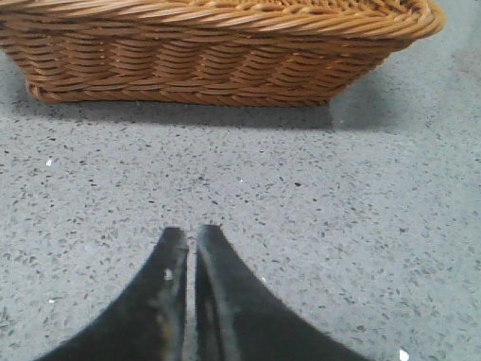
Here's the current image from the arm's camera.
Operator: For a student exercise: find the displacement, in the gripper frame, from the fingertips to the brown wicker basket located at [190, 36]. Measure in centimetres. Round it.
Robot: 0 to the right, 5 up, 11 forward
